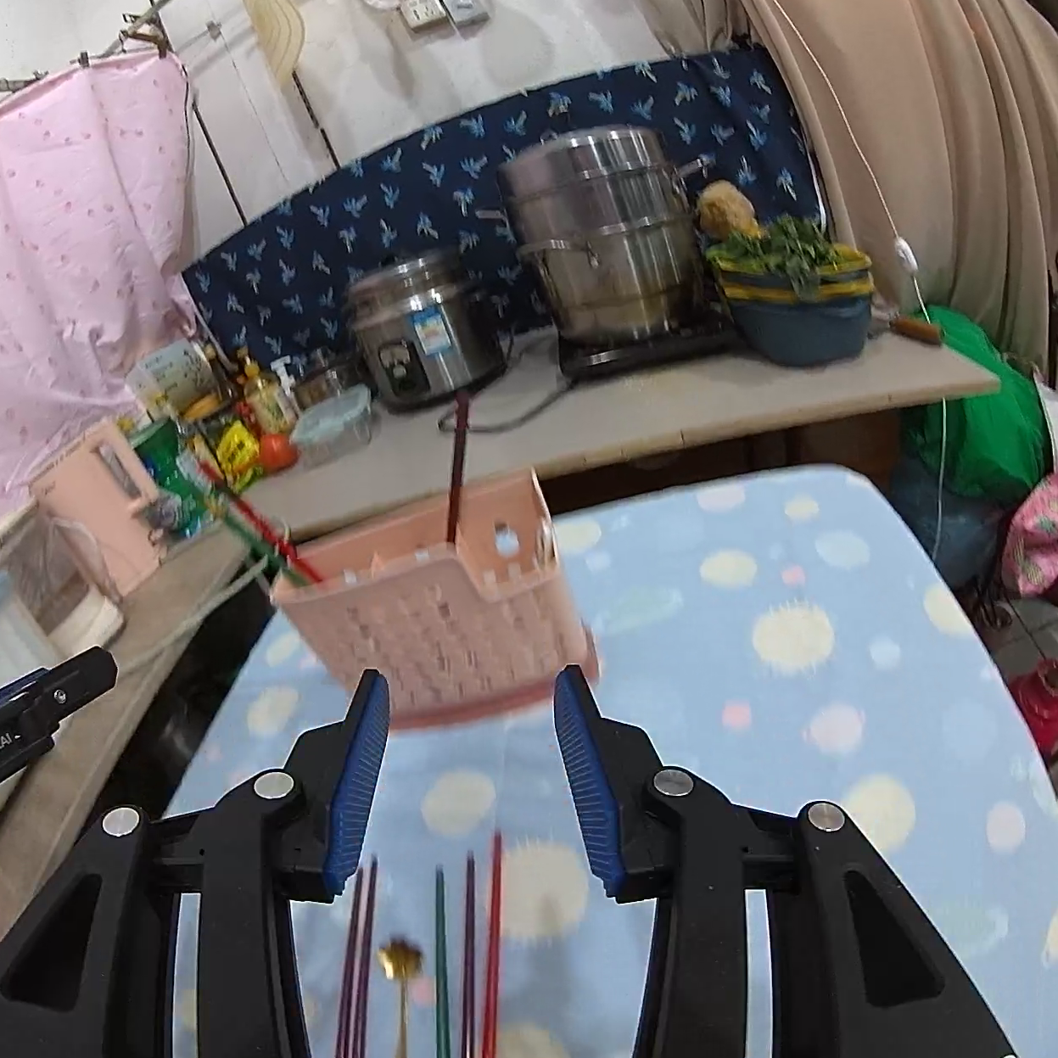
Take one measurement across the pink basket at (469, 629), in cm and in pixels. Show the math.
Physical span ≈ 15.7 cm
Edge pixels: (396, 512), (467, 719)
Apparent span = √((467 − 396)² + (719 − 512)²) = 219 px
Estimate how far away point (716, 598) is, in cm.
37.4
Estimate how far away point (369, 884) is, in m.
0.288
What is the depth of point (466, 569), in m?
0.299
